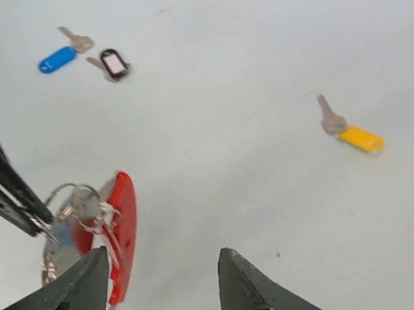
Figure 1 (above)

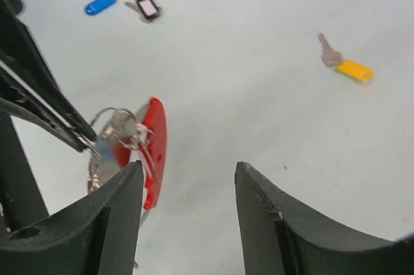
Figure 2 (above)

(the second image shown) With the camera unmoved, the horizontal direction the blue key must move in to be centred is right.
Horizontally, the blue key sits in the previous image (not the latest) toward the left.
